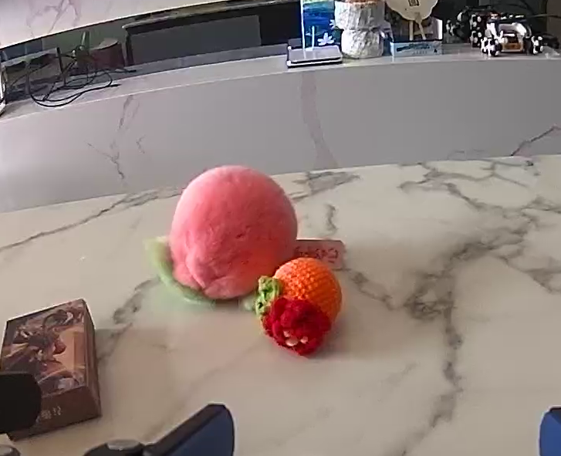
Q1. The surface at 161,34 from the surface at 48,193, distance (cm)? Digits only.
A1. 58

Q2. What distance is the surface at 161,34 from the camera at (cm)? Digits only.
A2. 169

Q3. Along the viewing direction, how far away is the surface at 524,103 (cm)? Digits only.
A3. 148

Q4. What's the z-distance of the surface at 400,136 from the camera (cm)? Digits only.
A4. 154

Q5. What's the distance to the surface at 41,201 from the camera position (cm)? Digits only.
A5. 162

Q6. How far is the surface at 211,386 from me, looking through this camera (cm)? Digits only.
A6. 30

